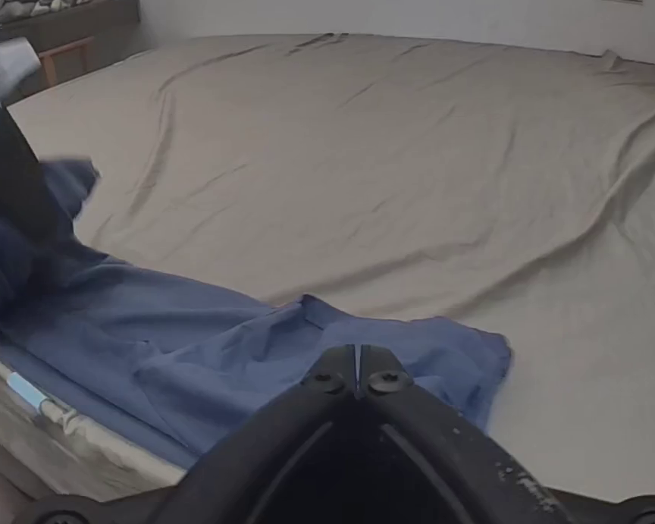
Distance of the point at (66, 129) relative to the point at (462, 86), in centimeters? Answer: About 89.5 centimeters apart.
The point at (112, 155) or the point at (462, 86), farther from camera? Answer: Probably the point at (462, 86).
What depth would a depth sensor at the camera report for the point at (499, 260), in centimeters? Answer: About 40.4 centimeters.
Guess how far the point at (10, 37) is from the lens. Measure in centimeters. Answer: About 127.7 centimeters.
Depth ordering question: the point at (95, 440) in front of the point at (503, 62) relative to the camera? Answer: yes
Could you estimate how far the point at (66, 129) is from the camera, in centimeters? Answer: Depth: 80.8 centimeters.
